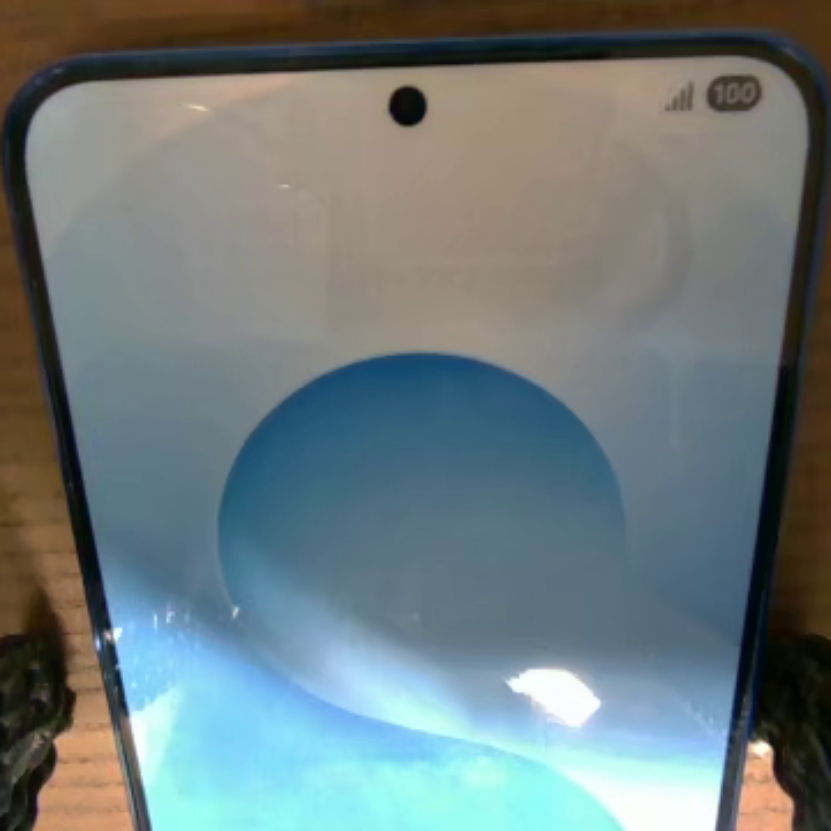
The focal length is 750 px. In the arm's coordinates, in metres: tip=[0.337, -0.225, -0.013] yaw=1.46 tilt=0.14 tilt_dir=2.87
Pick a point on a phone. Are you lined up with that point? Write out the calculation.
Phone: at (423, 264)
Going straight down, the gripper lands at: (397, 681)
Error right in the image ≈ 0.002 m
Error up in the image ≈ 0.054 m
Image right, in the arm's axes = (cos(yaw), sin(yaw)) = (cos(1.46), sin(1.46)) = (0.111, 0.994)
Image up, in the arm's axes = (-sin(yaw), cos(yaw)) = (-0.994, 0.111)
Move = error right · image right + error up · image up = 0.002 · (0.111, 0.994) + 0.054 · (-0.994, 0.111) = (-0.053, 0.008) m
Target = tip + move = (0.337, -0.225) + (-0.053, 0.008) = (0.284, -0.217) m
Distance to move = √((-0.053)² + 0.008²) = 0.054 m
Lined up (within 0.02 m)? 0.054 ≥ 0.02, so no
